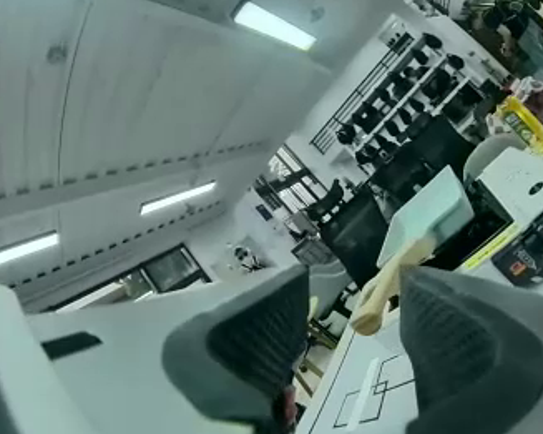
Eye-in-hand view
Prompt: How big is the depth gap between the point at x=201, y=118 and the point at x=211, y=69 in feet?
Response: 2.0 ft

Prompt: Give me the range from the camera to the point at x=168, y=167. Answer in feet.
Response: 10.4 ft

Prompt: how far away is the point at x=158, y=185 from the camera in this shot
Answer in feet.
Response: 10.5 ft

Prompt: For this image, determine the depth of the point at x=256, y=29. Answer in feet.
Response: 5.4 ft

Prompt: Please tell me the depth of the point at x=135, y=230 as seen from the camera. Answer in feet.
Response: 13.0 ft

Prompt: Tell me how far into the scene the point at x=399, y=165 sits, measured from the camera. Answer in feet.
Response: 6.7 ft

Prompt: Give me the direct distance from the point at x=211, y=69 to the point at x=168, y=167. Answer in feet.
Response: 4.6 ft

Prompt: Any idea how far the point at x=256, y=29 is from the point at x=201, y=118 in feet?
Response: 4.6 ft

